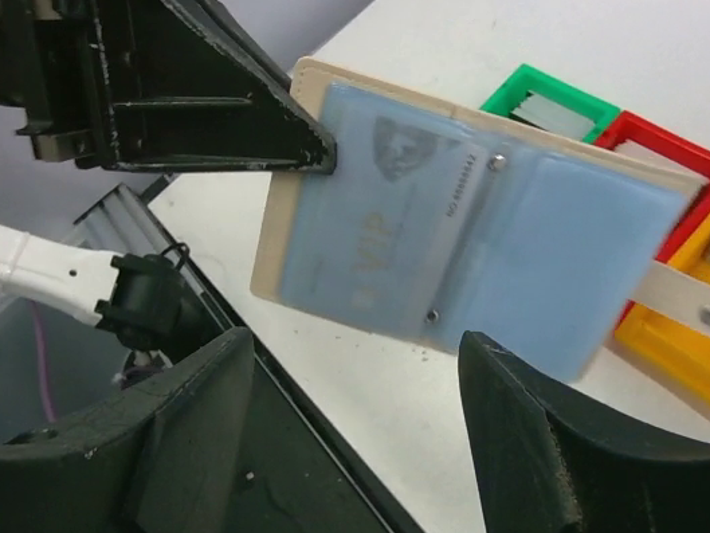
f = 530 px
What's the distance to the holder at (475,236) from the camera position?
about 201 mm
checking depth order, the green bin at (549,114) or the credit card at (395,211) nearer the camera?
the credit card
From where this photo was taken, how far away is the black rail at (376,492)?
about 500 mm
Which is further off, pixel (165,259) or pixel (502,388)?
pixel (165,259)
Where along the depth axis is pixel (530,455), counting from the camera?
about 88 mm
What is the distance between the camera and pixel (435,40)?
about 728 mm
